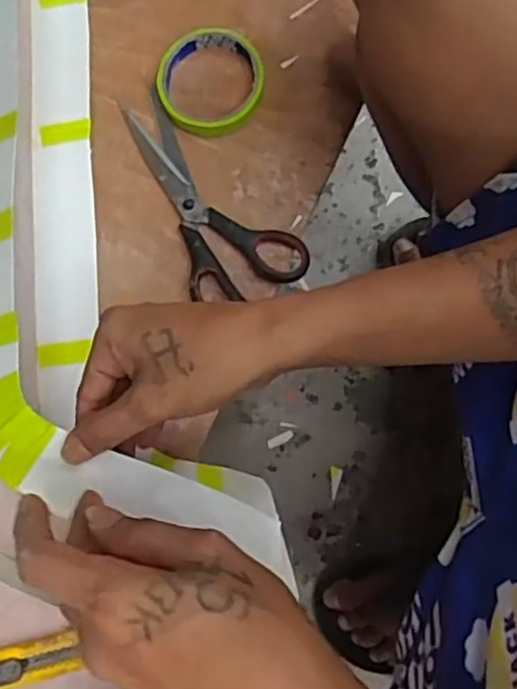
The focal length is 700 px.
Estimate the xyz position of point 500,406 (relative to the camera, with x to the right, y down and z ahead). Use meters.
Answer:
(0.151, 0.039, 0.440)

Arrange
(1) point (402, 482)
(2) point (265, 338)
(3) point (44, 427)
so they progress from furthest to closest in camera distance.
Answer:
1. (1) point (402, 482)
2. (3) point (44, 427)
3. (2) point (265, 338)

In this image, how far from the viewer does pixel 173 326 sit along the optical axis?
0.357 meters

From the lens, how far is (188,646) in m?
0.273

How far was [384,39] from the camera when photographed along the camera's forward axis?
414 millimetres

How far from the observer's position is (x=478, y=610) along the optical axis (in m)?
0.443

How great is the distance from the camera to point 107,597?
280mm

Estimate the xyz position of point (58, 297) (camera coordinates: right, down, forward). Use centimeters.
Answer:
(-16.2, -3.9, 56.9)

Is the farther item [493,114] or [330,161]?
[330,161]

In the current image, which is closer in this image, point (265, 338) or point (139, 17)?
point (265, 338)

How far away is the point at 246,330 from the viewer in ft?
1.152

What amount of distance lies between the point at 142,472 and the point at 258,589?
12.8 centimetres

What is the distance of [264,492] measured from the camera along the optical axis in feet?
1.741

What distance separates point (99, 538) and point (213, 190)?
1.071 ft

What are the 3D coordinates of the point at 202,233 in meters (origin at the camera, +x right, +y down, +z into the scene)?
(-0.046, -0.090, 0.565)

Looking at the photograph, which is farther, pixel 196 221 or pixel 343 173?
pixel 343 173

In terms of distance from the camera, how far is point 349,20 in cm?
58.8

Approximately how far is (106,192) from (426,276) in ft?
1.055

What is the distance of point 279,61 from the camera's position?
1.927ft

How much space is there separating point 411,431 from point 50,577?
53.8 centimetres

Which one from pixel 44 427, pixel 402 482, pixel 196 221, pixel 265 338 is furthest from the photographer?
pixel 402 482

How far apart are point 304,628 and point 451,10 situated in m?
0.339

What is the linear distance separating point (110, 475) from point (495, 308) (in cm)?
22.6
